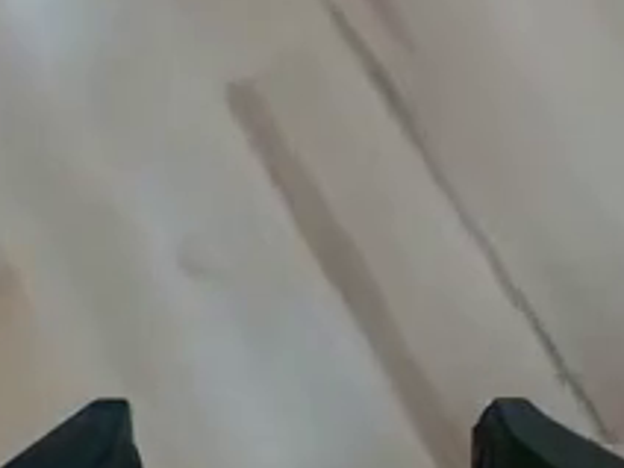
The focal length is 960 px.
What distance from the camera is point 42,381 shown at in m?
0.30

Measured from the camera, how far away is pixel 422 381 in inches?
11.26

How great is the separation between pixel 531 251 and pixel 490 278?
14 mm

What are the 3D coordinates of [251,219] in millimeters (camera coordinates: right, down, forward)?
(-20, -4, 303)

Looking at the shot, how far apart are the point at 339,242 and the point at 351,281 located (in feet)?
0.04

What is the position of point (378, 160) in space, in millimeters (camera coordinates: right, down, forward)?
(20, -22, 302)

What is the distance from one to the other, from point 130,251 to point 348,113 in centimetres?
8.2

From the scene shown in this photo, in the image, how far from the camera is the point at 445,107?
30.3cm

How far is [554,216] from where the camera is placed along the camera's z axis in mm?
291

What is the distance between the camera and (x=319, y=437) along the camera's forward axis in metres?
0.29

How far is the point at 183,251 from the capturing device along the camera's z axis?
0.30 meters

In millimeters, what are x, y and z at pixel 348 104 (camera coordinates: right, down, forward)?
(11, -40, 307)

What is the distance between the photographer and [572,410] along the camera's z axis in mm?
279

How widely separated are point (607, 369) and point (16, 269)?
186 millimetres

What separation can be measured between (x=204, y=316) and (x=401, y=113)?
0.09 meters

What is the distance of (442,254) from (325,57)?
0.243 feet

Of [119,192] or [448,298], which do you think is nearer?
[448,298]

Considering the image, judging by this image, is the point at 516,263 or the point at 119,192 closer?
the point at 516,263

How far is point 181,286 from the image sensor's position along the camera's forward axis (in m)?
0.30

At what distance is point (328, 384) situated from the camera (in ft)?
0.95
